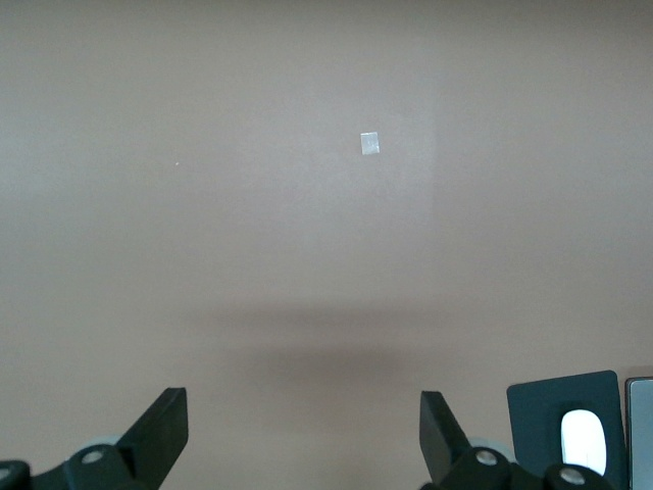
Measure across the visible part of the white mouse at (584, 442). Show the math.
True span ≈ 6.1 cm
Opposite edges: (561, 442), (605, 442)
Span in the image = 605 - 561 = 44 px
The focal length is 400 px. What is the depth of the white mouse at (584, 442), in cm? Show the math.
Distance from the camera = focal length × true span / span in the image = 400 × 6.1 / 44 = 55.5 cm
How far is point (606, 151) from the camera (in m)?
0.55
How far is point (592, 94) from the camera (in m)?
0.54
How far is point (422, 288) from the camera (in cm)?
57.3
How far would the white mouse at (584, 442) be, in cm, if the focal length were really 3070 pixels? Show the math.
Distance from the camera = focal length × true span / span in the image = 3070 × 6.1 / 44 = 425.6 cm
